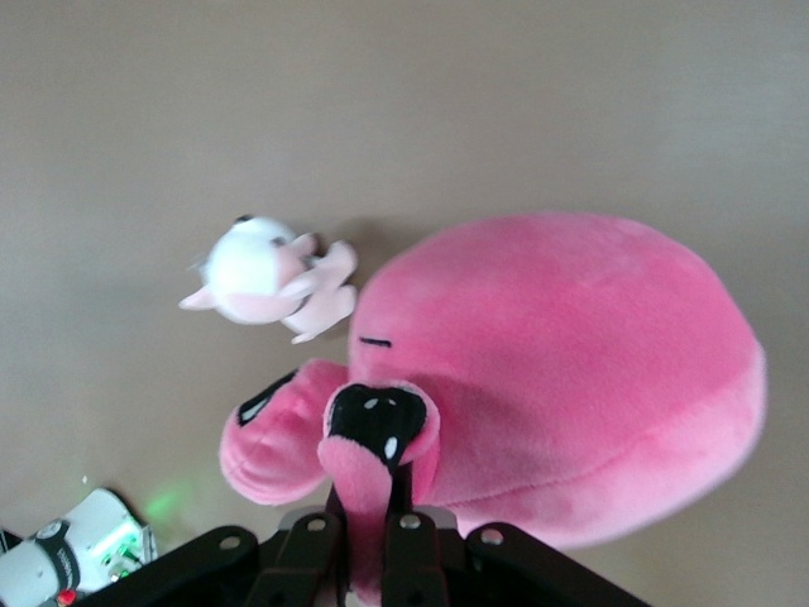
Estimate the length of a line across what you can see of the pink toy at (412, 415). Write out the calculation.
True span ≈ 21.3 cm
Edges: (222, 469), (746, 323)
Apparent span = √((746 − 222)² + (469 − 323)²) = 544 px
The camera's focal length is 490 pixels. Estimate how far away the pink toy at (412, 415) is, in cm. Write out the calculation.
Depth = focal length × true span / apparent span = 490 × 21.3 / 544 = 19.2 cm
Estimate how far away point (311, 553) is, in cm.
10.5
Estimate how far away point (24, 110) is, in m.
0.820
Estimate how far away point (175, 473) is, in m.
0.902
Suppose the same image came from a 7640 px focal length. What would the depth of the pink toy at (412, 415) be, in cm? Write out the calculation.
Depth = focal length × true span / apparent span = 7640 × 21.3 / 544 = 299.1 cm
